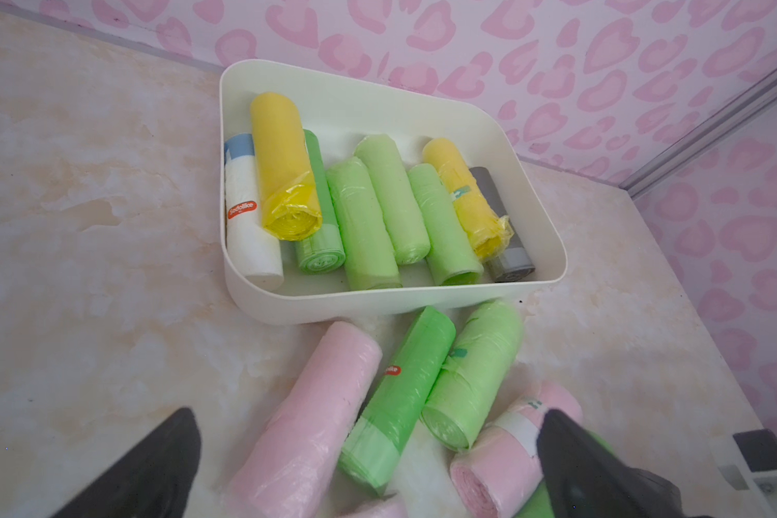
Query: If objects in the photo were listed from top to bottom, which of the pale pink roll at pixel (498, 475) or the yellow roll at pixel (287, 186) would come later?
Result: the pale pink roll
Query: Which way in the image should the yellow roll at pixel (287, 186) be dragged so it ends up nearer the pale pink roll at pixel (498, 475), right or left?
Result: right
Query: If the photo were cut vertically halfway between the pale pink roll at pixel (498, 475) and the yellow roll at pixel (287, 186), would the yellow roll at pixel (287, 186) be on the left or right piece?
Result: left
